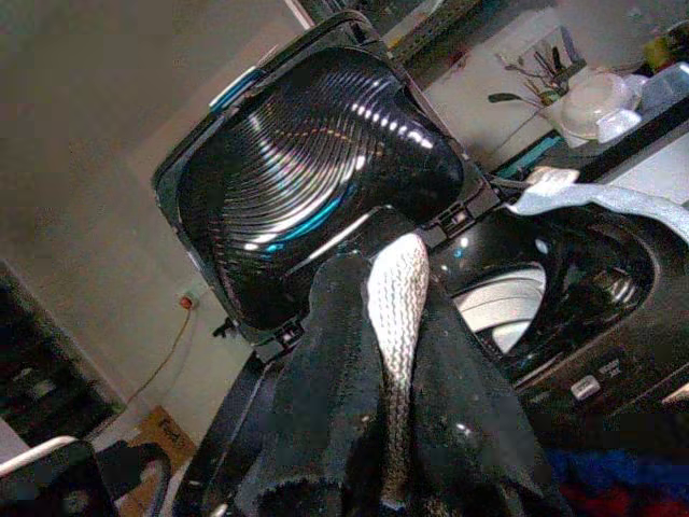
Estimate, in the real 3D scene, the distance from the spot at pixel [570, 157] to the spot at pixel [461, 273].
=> Approximately 0.570 metres
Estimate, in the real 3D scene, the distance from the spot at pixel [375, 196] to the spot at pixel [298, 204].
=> Approximately 0.123 metres
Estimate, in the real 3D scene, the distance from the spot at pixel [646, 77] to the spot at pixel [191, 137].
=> Approximately 1.044 metres
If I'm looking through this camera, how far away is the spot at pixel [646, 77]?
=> Approximately 1.026 metres
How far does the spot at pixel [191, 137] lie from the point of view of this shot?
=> Approximately 0.766 metres
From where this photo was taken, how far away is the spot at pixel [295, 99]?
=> Approximately 0.687 metres
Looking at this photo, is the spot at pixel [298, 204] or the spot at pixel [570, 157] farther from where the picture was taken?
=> The spot at pixel [570, 157]
